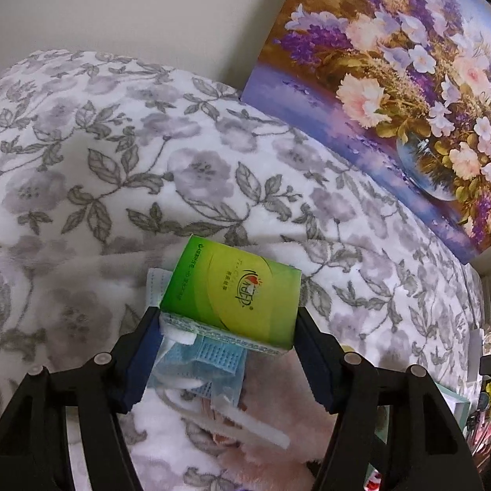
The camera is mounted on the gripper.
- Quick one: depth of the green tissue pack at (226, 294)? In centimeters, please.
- 11 centimeters
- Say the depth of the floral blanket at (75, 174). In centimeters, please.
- 19 centimeters
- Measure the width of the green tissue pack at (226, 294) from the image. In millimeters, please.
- 60 millimeters
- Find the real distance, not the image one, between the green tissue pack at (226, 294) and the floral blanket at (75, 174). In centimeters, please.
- 19 centimeters
